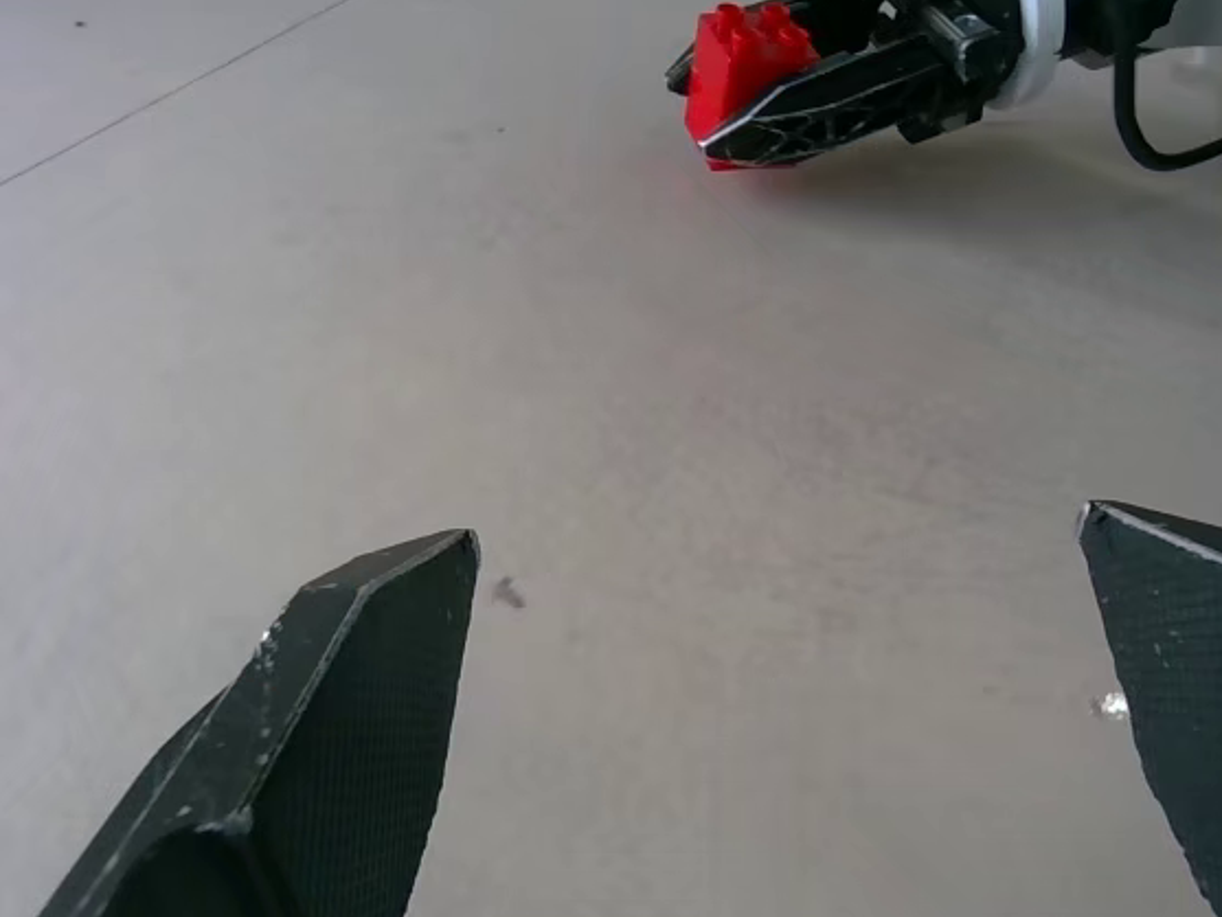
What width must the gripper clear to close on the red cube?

3.9 centimeters

